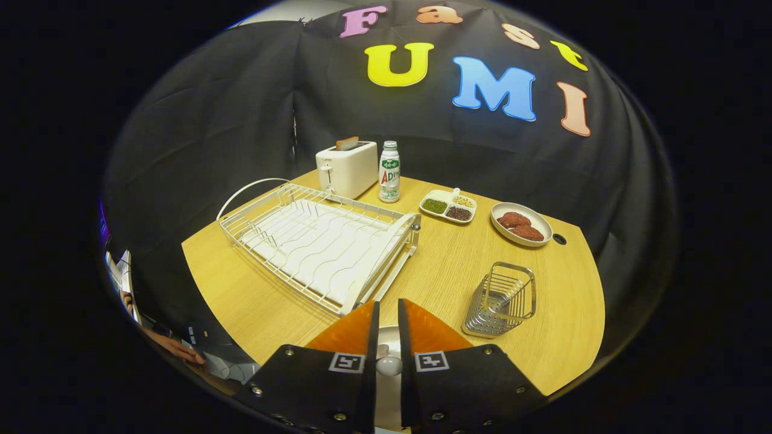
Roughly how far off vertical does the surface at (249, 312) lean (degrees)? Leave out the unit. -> 90
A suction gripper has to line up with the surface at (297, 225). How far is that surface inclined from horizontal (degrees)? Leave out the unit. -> 3
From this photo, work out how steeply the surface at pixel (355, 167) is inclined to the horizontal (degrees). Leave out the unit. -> 88
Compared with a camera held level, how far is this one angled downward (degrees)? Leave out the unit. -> 35
